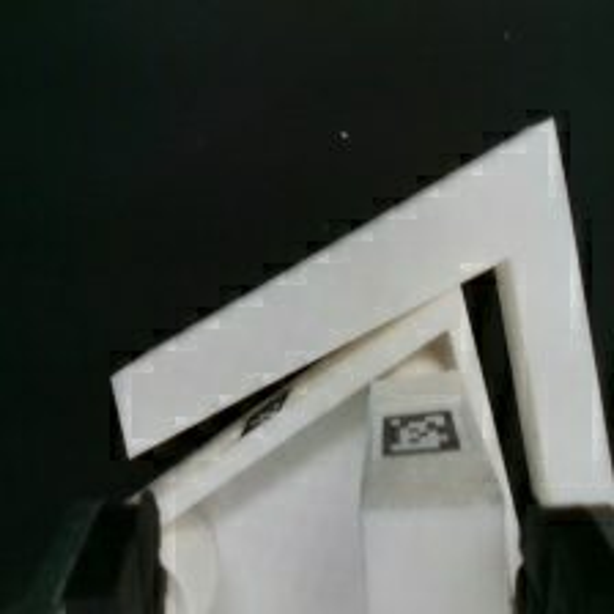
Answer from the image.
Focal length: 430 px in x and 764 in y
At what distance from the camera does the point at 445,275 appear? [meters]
It's about 0.143 m away.
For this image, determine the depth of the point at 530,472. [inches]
About 5.9 in.
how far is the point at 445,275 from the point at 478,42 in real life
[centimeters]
The distance is about 5.6 cm.
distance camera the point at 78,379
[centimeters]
I'd estimate 20.4 cm.
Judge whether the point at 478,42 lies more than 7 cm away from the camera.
Yes.
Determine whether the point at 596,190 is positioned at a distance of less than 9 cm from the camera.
No.
